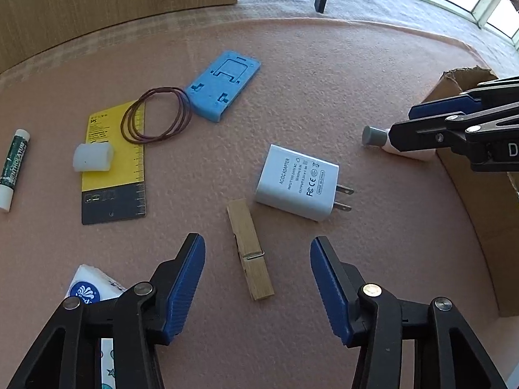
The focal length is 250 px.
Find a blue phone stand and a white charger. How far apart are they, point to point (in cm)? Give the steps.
Blue phone stand: at (222, 83), depth: about 19.6 cm
White charger: at (298, 182), depth: about 14.8 cm
Gap in the image plane: about 9.4 cm
Depth gap = 19.6 - 14.8 = 4.8 cm
Total distance = sqrt(gap in the image plane^2 + depth gap^2) = sqrt(9.4^2 + 4.8^2) = 10.6 cm
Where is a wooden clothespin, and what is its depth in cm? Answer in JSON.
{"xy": [249, 250], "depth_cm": 13.8}
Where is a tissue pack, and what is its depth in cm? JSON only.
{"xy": [90, 294], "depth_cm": 9.9}
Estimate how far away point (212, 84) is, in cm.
19.3
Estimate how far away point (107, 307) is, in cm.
6.7
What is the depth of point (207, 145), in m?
0.177
